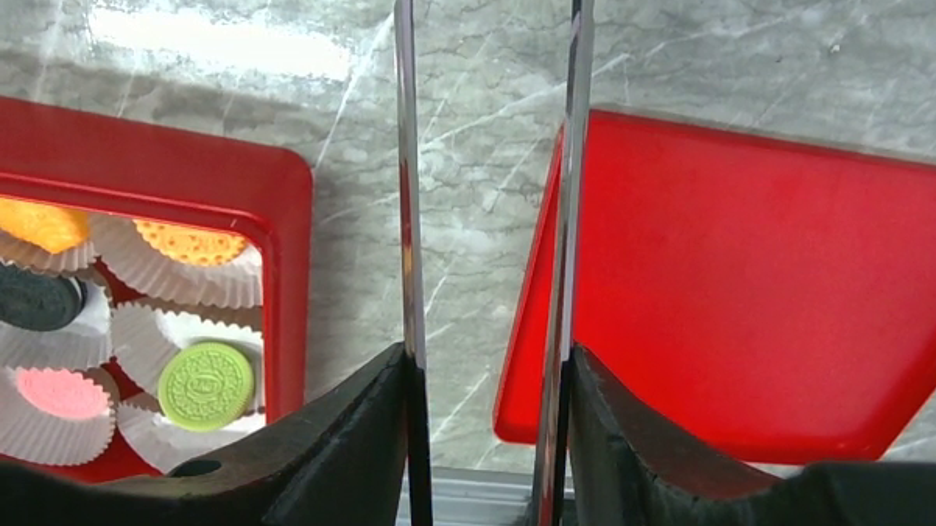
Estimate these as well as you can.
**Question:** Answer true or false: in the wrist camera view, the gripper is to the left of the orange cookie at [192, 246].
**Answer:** false

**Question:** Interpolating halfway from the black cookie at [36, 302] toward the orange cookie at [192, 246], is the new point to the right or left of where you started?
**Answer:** right

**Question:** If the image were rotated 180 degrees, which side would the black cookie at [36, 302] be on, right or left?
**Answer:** right

